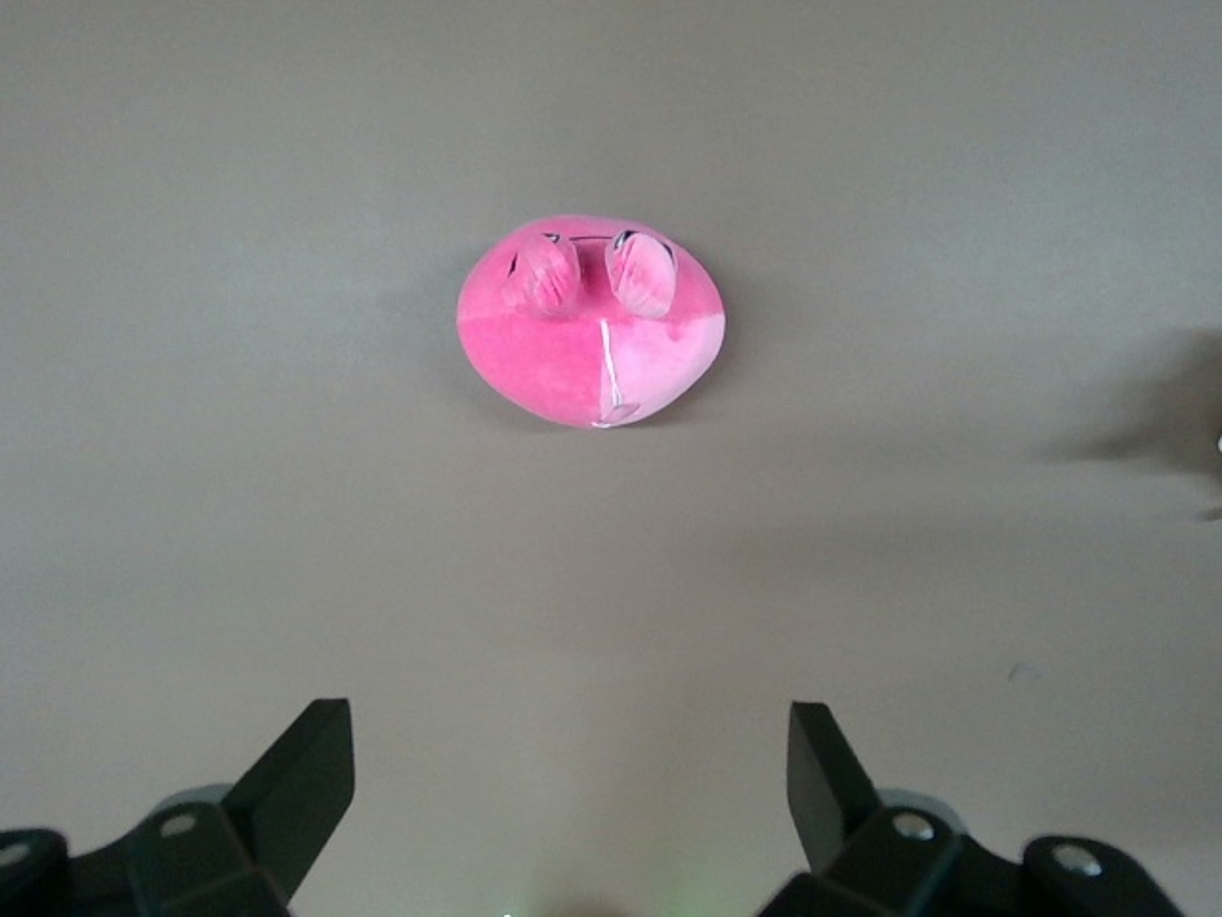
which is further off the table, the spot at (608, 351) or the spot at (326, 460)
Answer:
The spot at (608, 351).
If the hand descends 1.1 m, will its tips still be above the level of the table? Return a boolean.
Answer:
False.
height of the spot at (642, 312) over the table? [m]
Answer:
Approx. 0.147 m.
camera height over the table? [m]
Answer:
Approx. 0.617 m.
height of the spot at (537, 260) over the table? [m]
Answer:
Approx. 0.165 m.
